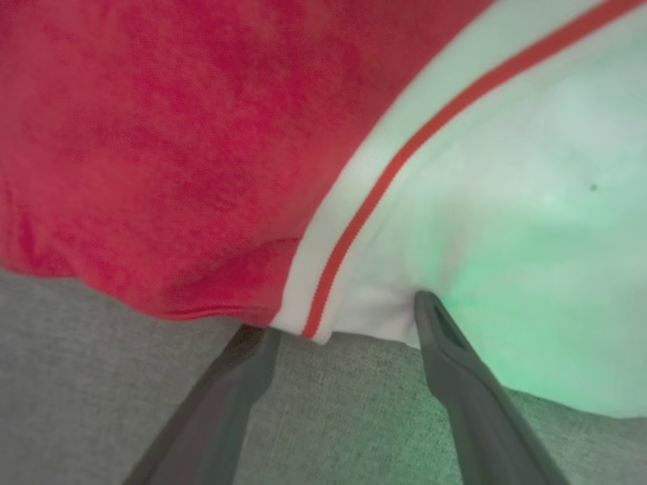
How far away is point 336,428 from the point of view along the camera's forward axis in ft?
0.335

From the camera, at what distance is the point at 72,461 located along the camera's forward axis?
0.106 m

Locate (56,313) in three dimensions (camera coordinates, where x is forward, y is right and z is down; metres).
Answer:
(0.098, -0.076, 0.020)

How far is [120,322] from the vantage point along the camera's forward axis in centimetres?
9.7

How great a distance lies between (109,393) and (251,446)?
4.6cm

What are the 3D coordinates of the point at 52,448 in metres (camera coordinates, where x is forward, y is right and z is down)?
(0.105, -0.085, 0.065)

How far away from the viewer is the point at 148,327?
0.097 m

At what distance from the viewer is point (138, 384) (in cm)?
10.2

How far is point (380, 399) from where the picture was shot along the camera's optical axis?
0.100m

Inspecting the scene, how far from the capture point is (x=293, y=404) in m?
0.102

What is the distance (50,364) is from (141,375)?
0.028 meters

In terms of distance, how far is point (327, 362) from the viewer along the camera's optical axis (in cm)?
9.7

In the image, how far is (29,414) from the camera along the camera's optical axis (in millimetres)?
104

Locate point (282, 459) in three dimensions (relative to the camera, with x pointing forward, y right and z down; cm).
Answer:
(10.3, -1.3, 6.7)
